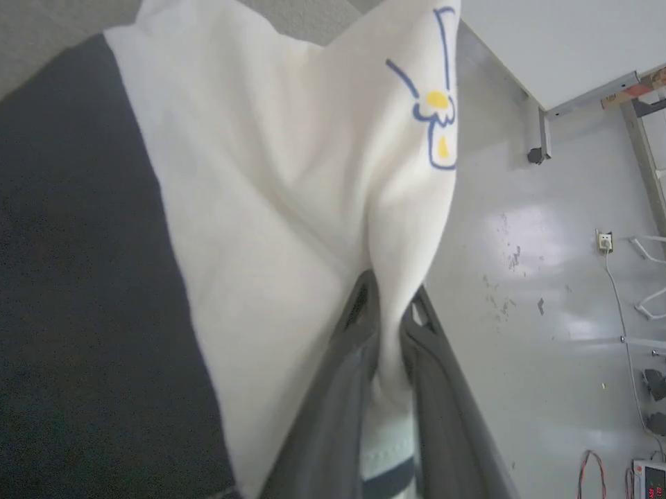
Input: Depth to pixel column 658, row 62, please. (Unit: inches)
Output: Depth: 34.8 in.
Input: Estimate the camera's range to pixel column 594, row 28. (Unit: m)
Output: It's roughly 0.846 m from the lens.
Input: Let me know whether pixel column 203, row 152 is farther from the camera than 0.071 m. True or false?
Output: true
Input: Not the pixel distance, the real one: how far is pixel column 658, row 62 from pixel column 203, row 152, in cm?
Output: Just about 137.5 cm.
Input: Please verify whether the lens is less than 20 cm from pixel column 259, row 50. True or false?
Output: true
